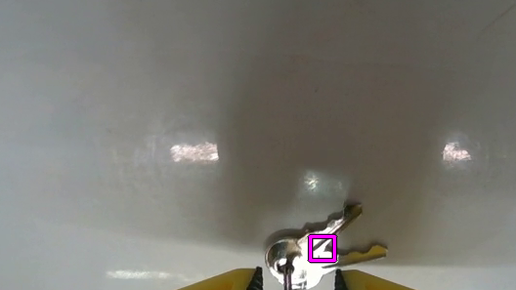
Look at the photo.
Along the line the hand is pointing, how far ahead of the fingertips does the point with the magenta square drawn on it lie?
0.8 centimeters
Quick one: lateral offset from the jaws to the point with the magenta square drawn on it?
Right by 0.6 centimeters
